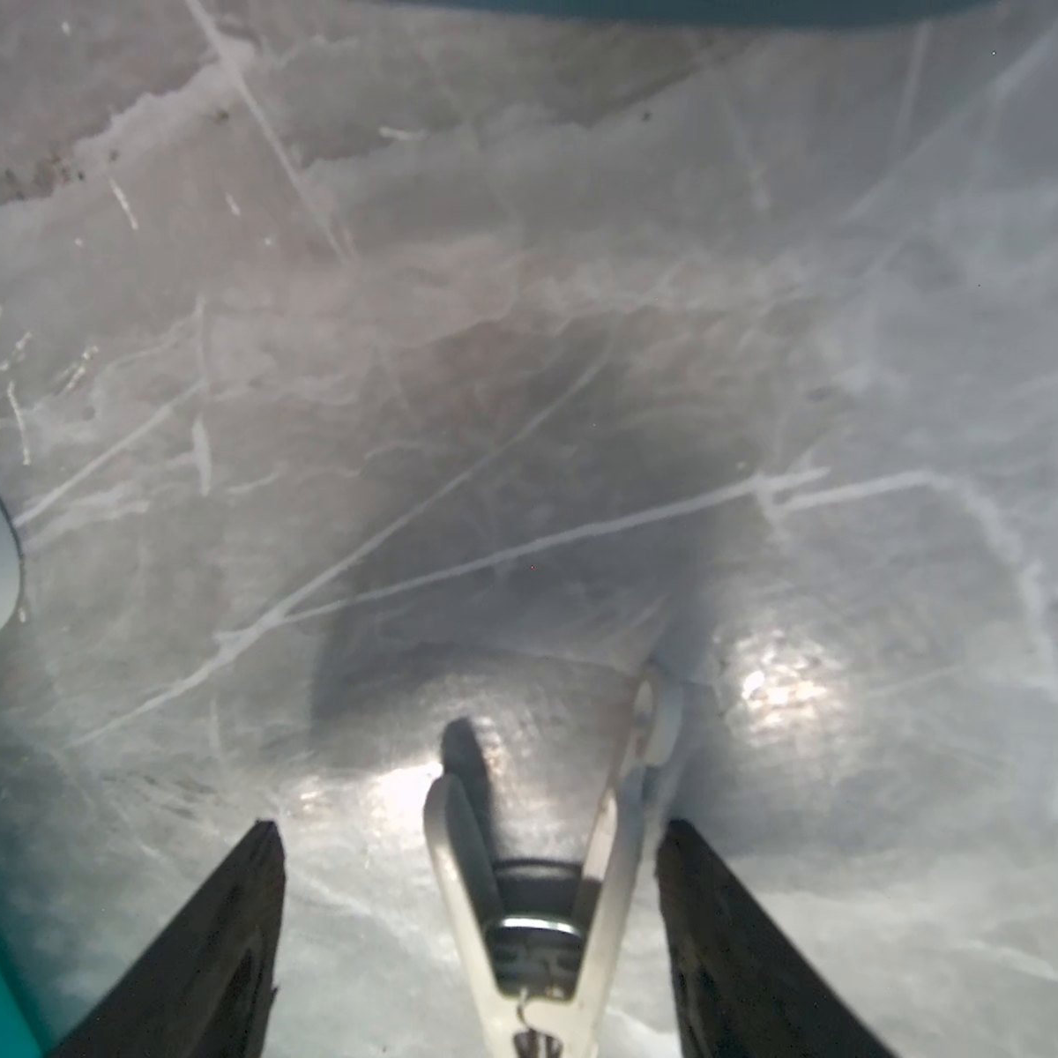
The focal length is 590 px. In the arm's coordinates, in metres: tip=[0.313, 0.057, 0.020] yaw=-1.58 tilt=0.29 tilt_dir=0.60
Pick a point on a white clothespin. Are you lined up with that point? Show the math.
White clothespin: pixel (544, 880)
Where the gripper would land: (482, 819)
Gap right in the picture ≈ 0.011 m
Gap up in the picture ≈ -0.011 m
Picture right, in the arm's axes = (cos(yaw), sin(yaw)) = (cos(-1.58), sin(-1.58)) = (-0.009, -1.000)
Picture up, in the arm's axes = (-sin(yaw), cos(yaw)) = (1.000, -0.009)
Move = gap right * picture right + gap up * picture up = 0.011 * (-0.009, -1.000) + (-0.011) * (1.000, -0.009) = (-0.011, -0.011) m
New position = tip + move = (0.313, 0.057) + (-0.011, -0.011) = (0.302, 0.046) m
Length of the move = sqrt((-0.011)^2 + (-0.011)^2) = 0.016 m
Lined up (within 0.02 m)? 0.016 < 0.02, so yes
